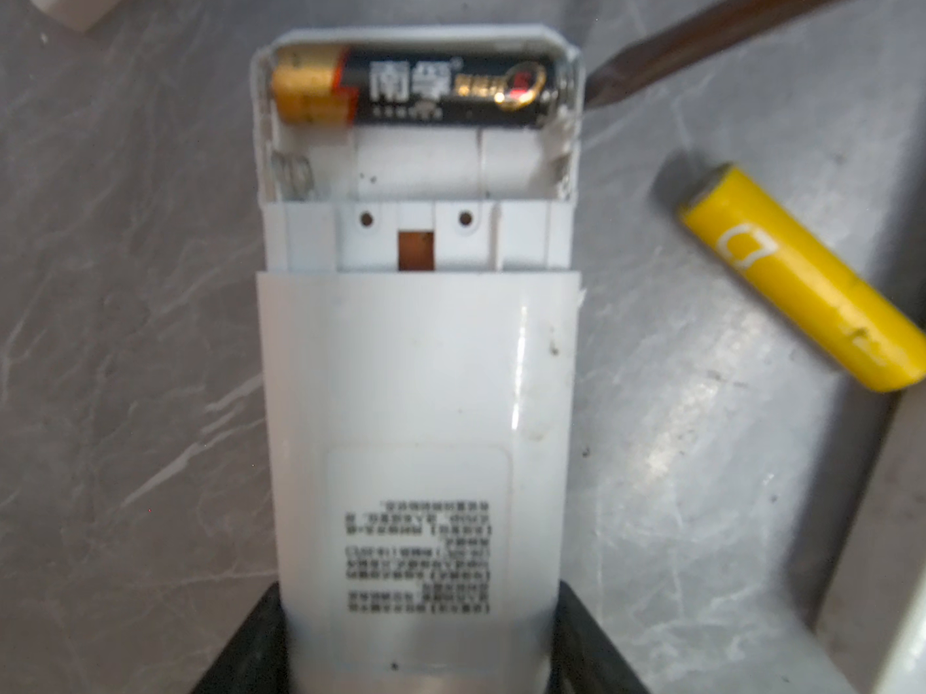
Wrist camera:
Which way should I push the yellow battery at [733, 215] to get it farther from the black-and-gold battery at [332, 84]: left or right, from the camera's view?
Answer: right
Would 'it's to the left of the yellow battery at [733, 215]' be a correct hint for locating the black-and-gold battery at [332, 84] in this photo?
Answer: yes
